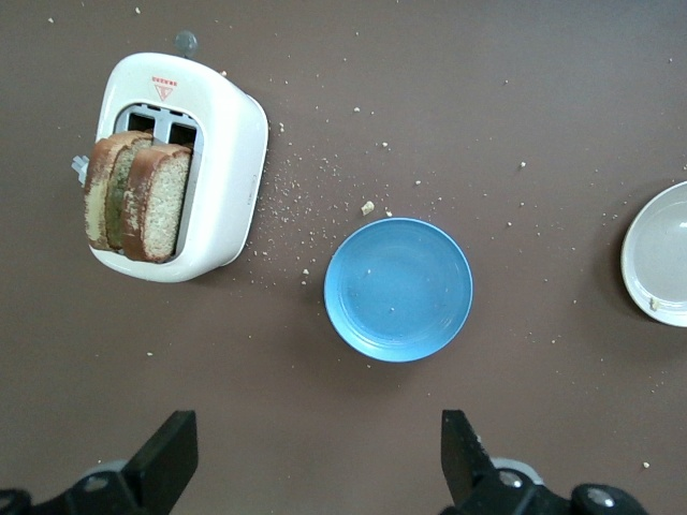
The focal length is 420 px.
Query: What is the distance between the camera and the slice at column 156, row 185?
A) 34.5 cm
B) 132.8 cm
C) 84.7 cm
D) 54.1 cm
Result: A)
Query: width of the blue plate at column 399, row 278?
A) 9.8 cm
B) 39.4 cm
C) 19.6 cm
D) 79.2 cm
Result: C)
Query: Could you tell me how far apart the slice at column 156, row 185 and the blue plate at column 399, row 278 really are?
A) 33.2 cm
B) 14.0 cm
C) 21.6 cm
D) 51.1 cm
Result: A)
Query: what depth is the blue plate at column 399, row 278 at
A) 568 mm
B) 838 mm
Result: A)
